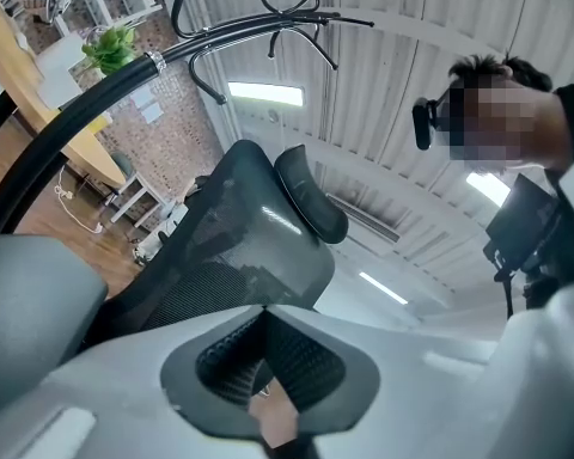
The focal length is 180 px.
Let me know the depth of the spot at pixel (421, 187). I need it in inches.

79.5 inches

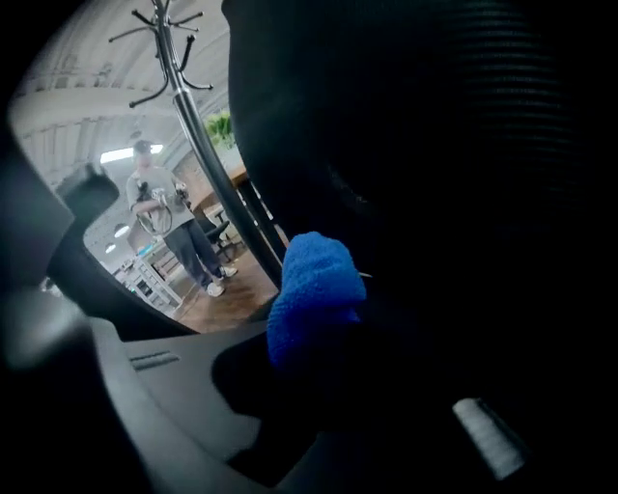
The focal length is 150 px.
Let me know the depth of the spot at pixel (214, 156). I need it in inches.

10.6 inches

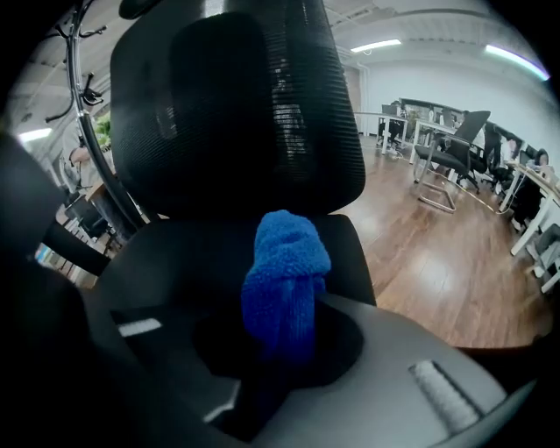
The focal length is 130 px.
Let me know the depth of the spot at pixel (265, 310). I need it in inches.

2.8 inches

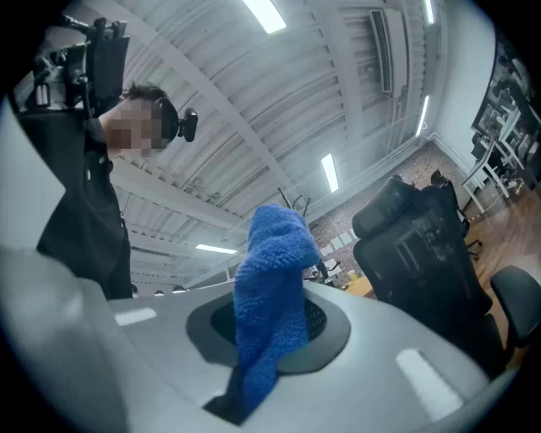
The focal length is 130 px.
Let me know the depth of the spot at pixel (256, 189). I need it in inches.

101.5 inches

